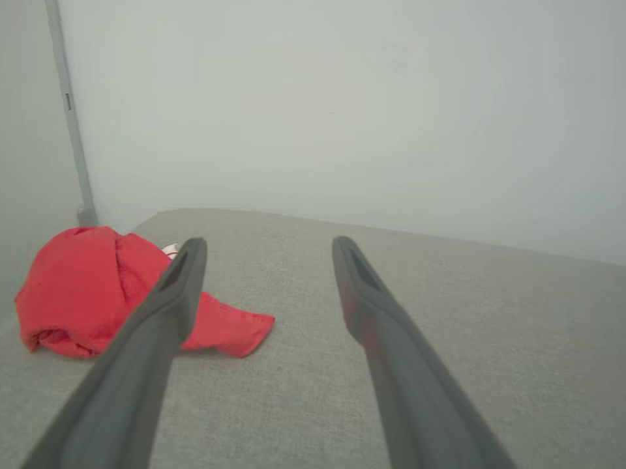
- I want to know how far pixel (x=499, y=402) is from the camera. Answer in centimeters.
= 25.5
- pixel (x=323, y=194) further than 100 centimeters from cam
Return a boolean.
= False
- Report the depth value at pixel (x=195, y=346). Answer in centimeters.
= 24.5
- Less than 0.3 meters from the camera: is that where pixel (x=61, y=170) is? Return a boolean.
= False
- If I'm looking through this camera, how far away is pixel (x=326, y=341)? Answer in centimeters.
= 28.9
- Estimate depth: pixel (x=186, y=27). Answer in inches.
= 22.8
